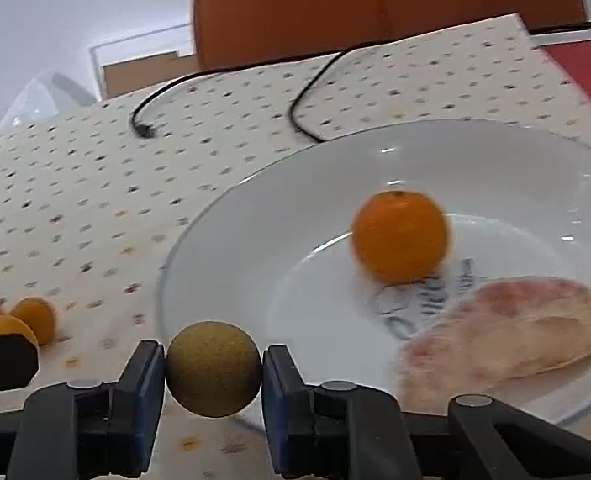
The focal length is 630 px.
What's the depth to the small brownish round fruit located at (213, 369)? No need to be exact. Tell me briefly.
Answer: Roughly 131 millimetres from the viewpoint.
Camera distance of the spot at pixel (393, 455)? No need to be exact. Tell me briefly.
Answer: Maybe 79 millimetres.
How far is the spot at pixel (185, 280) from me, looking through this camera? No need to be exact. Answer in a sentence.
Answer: The camera is 257 millimetres from the spot at pixel (185, 280).
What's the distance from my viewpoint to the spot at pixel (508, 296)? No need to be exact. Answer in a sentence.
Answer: Its depth is about 222 millimetres.
